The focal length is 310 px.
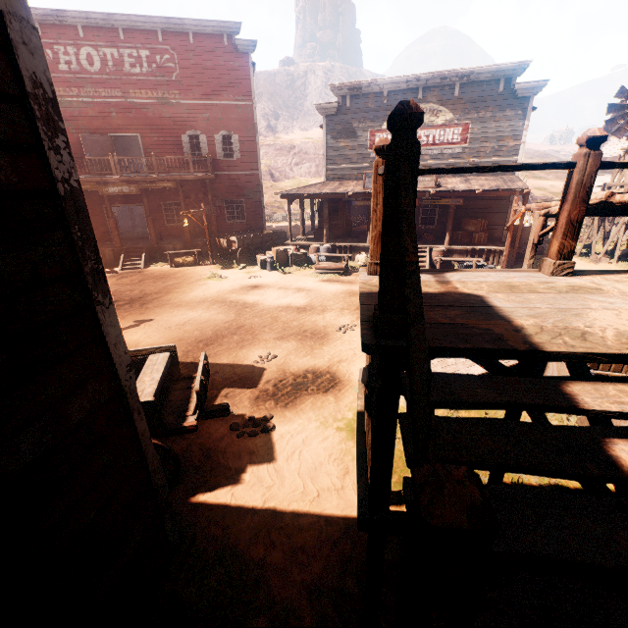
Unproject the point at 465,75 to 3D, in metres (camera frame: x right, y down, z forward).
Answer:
(7.10, -11.19, 14.70)

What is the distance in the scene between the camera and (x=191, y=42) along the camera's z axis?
18.2 m

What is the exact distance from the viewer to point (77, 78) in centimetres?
1769

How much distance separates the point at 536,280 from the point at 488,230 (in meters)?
16.6

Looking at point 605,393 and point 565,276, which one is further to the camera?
point 565,276

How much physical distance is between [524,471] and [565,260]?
222cm

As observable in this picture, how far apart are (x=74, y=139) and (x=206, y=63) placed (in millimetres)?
9083

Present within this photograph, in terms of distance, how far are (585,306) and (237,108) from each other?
75.2 feet

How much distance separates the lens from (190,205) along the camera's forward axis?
21.3 metres

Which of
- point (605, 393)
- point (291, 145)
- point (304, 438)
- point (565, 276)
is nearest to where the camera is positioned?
point (605, 393)

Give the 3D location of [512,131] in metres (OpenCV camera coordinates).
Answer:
(9.59, -8.78, 15.15)

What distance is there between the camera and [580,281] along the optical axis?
2723 mm

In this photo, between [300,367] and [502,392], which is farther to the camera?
[300,367]

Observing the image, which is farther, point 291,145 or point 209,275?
point 291,145

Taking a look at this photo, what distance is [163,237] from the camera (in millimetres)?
21656

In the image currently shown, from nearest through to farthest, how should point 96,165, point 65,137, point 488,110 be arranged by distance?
point 65,137, point 488,110, point 96,165

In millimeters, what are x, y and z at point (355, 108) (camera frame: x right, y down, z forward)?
(2214, -10915, 16672)

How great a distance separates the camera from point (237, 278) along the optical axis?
1544 centimetres

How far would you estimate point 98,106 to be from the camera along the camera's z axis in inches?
721

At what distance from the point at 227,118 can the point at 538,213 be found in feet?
64.7

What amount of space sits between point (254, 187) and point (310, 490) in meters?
20.9

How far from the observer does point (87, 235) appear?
1.93m

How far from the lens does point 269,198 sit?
42.9 m
